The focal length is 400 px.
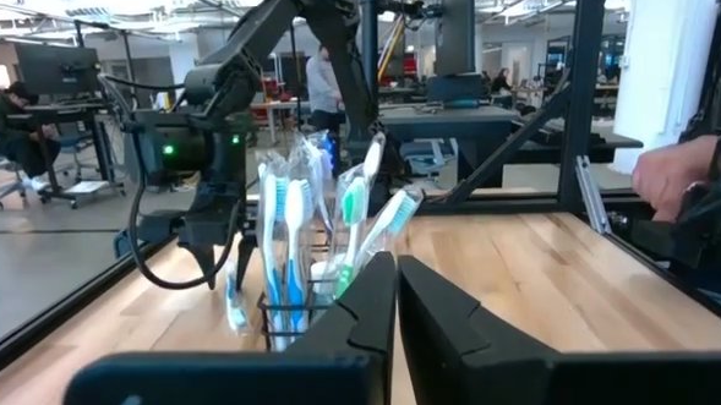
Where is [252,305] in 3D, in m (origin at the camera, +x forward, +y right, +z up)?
(0.463, -0.126, -0.120)

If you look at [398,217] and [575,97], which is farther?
[575,97]

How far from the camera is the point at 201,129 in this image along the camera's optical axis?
0.43 meters

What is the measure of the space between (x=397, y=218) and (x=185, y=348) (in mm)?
264

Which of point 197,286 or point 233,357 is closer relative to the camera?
point 233,357

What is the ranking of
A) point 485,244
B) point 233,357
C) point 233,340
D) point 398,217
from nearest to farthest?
point 233,357
point 398,217
point 233,340
point 485,244

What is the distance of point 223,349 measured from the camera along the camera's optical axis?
392 millimetres

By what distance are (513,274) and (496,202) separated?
249 mm

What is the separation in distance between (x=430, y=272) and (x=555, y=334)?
1.231 ft

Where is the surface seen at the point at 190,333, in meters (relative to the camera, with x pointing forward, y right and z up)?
(0.416, -0.180, -0.138)

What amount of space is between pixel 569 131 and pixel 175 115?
0.63 m

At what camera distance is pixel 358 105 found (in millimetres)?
685

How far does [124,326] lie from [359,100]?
472 mm

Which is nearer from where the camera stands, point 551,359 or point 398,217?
point 551,359

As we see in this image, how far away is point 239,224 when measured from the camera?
0.47m

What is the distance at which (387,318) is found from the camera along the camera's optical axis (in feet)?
0.23

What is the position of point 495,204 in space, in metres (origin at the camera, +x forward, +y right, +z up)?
(0.736, 0.250, -0.004)

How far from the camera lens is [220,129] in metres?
0.44

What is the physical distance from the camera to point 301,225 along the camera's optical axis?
27.7cm

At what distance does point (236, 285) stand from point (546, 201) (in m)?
0.57

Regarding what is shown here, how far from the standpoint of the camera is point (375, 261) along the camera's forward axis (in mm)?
100

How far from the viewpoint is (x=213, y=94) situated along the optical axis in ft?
1.41

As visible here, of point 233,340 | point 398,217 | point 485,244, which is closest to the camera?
point 398,217
